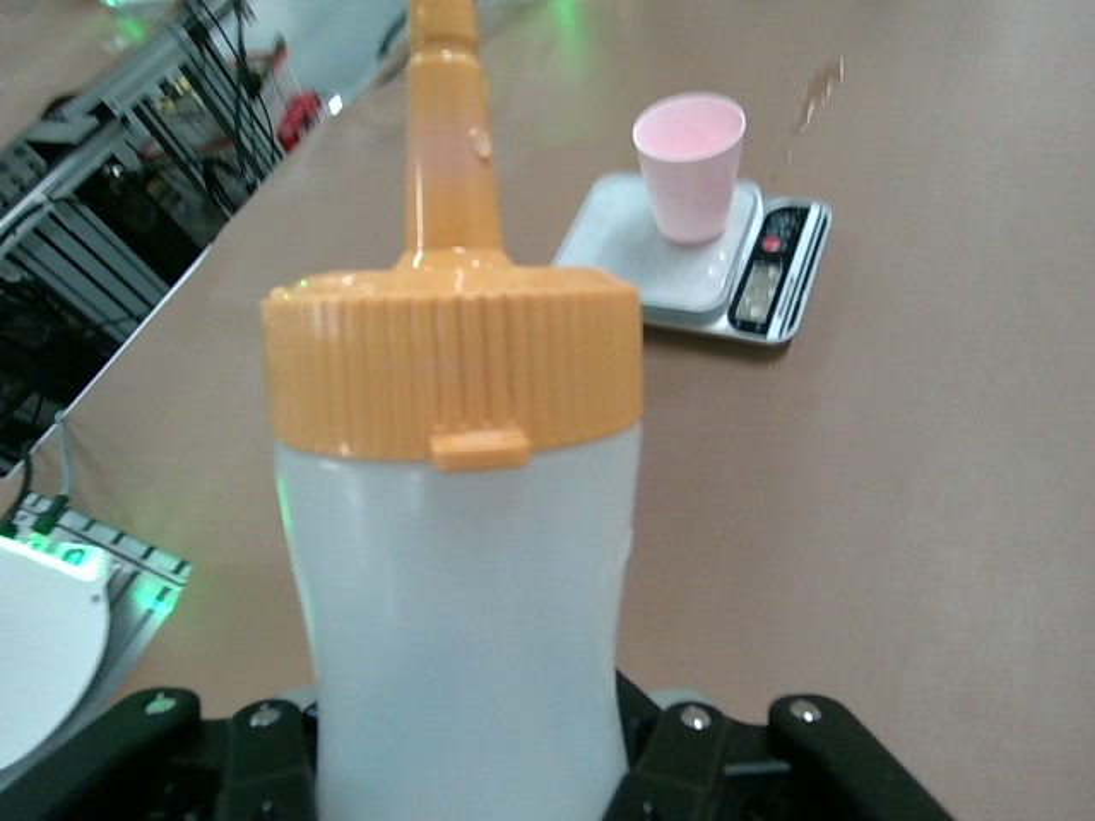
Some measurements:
**Pushing the bottle @ (454,392) over toward the cup: right or left, camera view?**
right

**If someone behind the camera can't find the bottle @ (454,392), should I say check to the right or left of the cup?**
left

**Suppose a depth-based mist overlay is applied to the picture. Which of the cup or the bottle @ (454,392) would be hidden less by the mist?**
the bottle

**Going from the top of the image toward the bottom, which do you get to later: the cup or the bottle @ (454,392)?**
the bottle

